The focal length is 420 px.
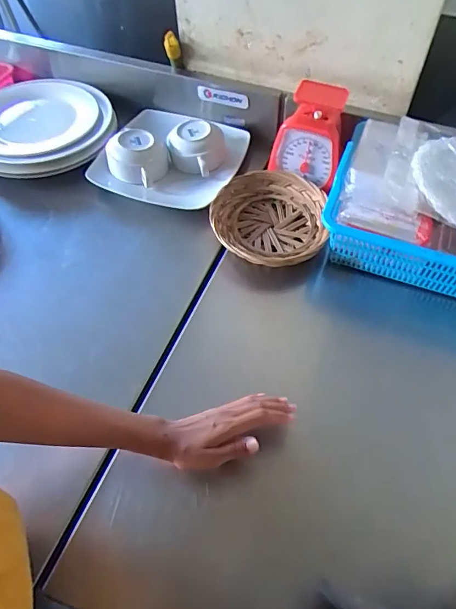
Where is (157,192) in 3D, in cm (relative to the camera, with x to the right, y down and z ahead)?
(-12.0, -19.3, 76.0)

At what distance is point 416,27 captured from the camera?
0.620 metres

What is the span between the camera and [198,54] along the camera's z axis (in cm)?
83.6

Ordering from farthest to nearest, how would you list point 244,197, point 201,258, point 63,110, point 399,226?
point 63,110, point 244,197, point 201,258, point 399,226

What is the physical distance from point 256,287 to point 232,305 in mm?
48

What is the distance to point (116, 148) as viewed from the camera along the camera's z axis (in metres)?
0.765

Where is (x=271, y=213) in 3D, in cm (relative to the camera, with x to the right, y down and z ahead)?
(7.6, -15.4, 72.4)

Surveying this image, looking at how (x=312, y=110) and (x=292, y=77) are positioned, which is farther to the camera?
(x=292, y=77)

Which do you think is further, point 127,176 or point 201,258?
point 127,176

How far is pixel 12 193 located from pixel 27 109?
0.228 metres

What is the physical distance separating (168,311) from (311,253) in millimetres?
231

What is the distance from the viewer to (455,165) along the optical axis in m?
0.607

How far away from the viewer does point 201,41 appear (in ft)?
2.650

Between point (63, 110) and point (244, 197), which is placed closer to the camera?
point (244, 197)

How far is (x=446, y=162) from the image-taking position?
0.609 m

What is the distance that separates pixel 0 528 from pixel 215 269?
42.8 centimetres

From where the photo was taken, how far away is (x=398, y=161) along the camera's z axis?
0.621 metres

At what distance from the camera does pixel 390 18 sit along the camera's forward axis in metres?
0.610

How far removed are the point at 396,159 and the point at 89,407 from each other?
540mm

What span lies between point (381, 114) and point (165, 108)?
43.9 cm

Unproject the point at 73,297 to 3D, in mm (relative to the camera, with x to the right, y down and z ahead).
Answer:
(-227, -9, 646)

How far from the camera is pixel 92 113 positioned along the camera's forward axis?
957mm

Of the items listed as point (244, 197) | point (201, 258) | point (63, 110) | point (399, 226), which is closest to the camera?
point (399, 226)
